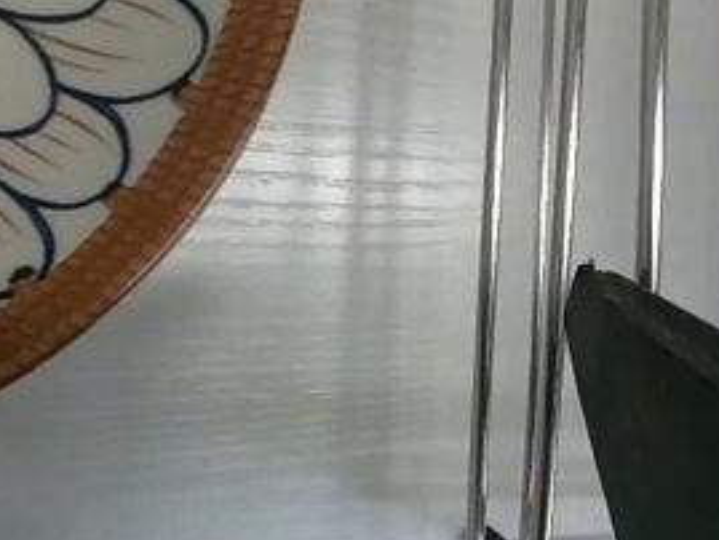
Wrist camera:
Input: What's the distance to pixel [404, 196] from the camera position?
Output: 23 cm.
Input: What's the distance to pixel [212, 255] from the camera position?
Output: 21 cm.
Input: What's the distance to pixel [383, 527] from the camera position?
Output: 23 cm.
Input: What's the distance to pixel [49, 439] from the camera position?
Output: 20 cm.
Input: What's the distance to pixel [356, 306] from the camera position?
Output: 23 cm.
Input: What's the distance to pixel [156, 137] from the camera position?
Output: 17 cm.
